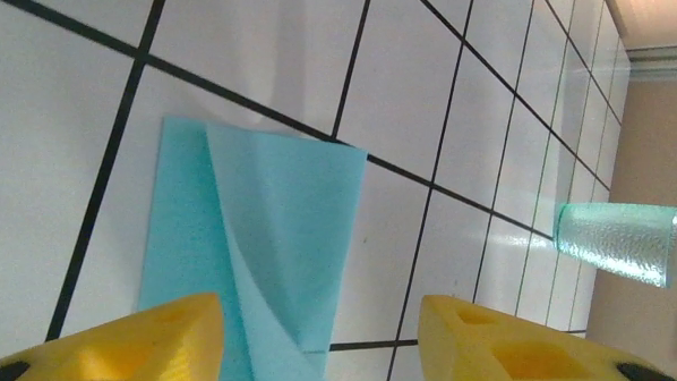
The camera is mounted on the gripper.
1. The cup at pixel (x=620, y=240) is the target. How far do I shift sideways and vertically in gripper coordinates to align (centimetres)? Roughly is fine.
Right by 29 centimetres, down by 19 centimetres
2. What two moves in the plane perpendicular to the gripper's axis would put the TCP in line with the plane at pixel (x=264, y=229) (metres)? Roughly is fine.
Left by 0.02 metres, down by 0.04 metres
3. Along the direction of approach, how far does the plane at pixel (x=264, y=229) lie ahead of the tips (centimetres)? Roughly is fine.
9 centimetres
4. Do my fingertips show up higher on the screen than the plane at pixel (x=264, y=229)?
No
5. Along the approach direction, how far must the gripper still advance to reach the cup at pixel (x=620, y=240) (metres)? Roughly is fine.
0.27 metres
